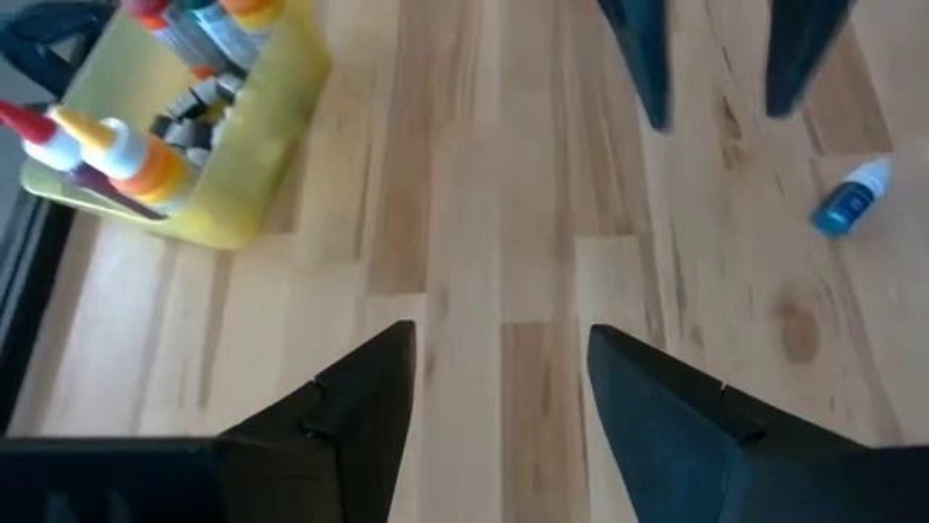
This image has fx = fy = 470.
Q: After a 3 in push forward along its pointing axis, is the end effector still shy of the tiny dark food coloring bottle at x=852, y=196? Return a boolean.
A: True
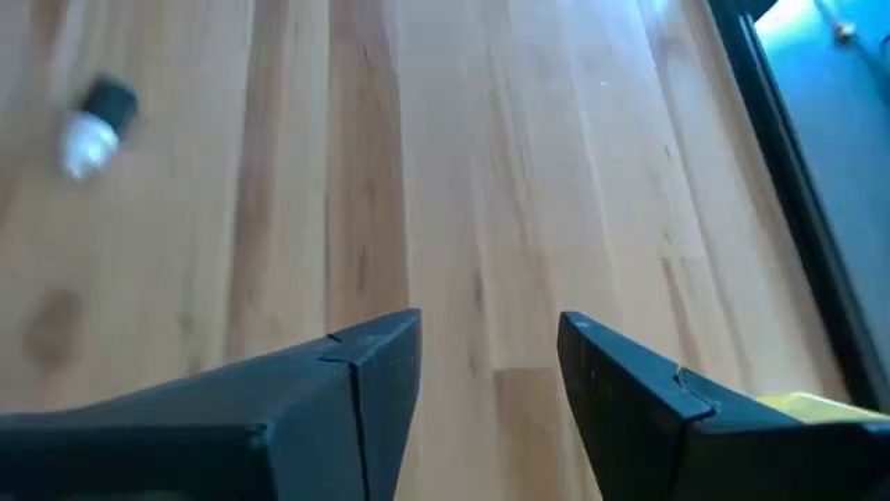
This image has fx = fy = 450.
Q: After a 10 in push forward along its pointing axis, is the end effector still shy of the small bottle at x=100, y=120? Return a boolean.
A: False
